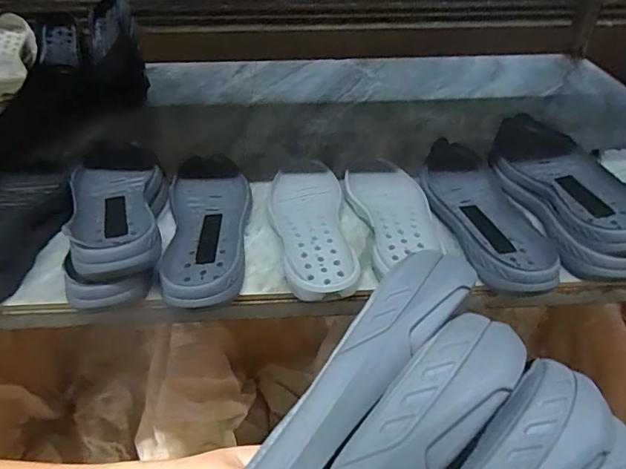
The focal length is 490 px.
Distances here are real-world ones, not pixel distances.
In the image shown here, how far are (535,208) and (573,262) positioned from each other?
0.105m

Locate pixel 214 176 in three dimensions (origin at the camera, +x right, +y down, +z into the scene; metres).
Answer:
(-0.151, -0.088, 0.745)

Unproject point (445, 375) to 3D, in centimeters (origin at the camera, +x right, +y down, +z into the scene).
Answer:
(6.0, 6.4, 22.0)

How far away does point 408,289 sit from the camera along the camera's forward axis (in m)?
0.260

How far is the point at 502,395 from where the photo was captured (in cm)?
21.3

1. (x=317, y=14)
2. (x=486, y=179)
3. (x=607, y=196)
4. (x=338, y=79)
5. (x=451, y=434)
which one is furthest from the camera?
(x=317, y=14)

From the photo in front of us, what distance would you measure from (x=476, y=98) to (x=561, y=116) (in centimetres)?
16.7

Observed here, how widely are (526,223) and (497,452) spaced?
1.520 ft

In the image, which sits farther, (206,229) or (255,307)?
(206,229)

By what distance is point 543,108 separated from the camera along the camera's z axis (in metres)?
0.965

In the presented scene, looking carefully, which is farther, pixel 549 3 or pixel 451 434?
pixel 549 3

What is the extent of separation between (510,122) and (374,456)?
26.93 inches

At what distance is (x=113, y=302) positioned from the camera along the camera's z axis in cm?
53.1

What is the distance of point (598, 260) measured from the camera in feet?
1.816

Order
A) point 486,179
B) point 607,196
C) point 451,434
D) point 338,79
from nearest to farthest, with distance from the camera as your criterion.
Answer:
point 451,434
point 607,196
point 486,179
point 338,79

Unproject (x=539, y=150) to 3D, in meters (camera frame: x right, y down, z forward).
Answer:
(0.340, -0.126, 0.730)

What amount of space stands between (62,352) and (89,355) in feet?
0.208

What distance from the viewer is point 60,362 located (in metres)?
1.204

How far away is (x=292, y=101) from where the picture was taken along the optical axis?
3.479ft

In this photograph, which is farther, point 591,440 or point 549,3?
point 549,3

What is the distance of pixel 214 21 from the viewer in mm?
2050

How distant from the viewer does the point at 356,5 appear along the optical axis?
215.9cm

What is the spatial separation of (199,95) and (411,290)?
0.884 metres
